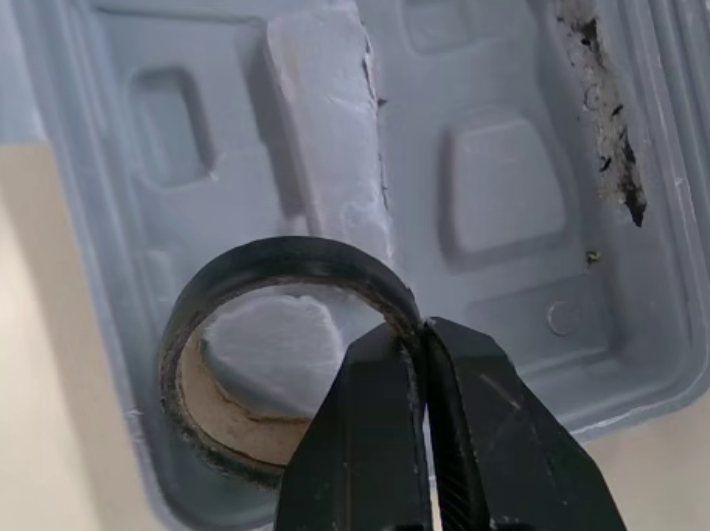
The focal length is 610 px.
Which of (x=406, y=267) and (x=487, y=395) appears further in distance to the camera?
(x=406, y=267)

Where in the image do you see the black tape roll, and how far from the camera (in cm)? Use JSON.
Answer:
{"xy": [266, 365], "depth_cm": 11.0}

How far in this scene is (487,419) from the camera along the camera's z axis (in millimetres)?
68

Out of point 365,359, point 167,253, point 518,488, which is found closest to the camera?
point 518,488

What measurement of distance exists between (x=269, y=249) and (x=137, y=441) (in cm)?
3.9

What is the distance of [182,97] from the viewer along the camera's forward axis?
0.382 feet

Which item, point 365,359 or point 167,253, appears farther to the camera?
point 167,253

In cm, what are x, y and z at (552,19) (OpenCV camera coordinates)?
(4.2, -5.2, 13.0)

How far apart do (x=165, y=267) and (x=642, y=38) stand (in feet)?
0.337

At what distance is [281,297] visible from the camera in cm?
11.3

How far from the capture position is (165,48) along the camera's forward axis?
115mm

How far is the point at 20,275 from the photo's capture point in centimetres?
12.0

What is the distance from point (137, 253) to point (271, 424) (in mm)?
38

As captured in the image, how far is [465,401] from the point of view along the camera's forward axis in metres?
0.071

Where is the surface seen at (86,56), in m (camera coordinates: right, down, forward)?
(-0.048, -0.037, 0.110)

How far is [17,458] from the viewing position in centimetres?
12.0

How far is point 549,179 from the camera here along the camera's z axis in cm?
13.0

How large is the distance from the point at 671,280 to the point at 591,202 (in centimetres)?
2.3
